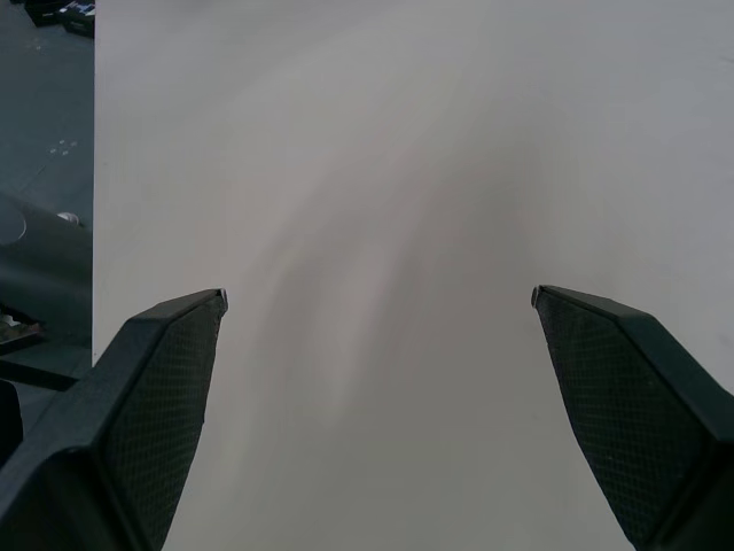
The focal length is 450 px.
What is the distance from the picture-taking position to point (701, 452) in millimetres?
56

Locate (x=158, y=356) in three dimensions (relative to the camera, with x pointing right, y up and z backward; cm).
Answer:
(-3.0, -1.2, -6.7)

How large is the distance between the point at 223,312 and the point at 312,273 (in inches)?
2.61

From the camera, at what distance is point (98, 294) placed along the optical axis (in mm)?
169

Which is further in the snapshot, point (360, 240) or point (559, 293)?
point (360, 240)

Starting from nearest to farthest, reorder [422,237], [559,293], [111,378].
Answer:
[111,378] → [559,293] → [422,237]

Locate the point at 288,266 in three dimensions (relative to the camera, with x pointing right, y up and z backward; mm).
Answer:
(-27, 3, -172)

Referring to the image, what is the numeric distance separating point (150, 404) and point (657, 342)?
7.6 centimetres

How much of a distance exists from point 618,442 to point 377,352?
86 millimetres

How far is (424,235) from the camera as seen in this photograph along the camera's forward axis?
173mm

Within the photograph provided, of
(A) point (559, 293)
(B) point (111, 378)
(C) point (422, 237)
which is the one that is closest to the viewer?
(B) point (111, 378)

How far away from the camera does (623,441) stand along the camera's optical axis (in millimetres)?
70

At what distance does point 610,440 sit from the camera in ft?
0.24

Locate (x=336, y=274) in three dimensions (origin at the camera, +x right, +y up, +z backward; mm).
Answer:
(-9, 0, -168)

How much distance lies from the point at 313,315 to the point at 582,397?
97mm

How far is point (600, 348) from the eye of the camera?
0.08 meters

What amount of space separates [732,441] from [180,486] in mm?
79

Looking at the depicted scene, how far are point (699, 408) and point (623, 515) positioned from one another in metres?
0.03

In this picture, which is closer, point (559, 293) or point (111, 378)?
point (111, 378)

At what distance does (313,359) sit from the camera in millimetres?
149

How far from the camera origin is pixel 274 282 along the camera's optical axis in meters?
0.17

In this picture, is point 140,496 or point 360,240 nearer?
point 140,496

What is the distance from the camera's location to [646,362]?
2.56 inches
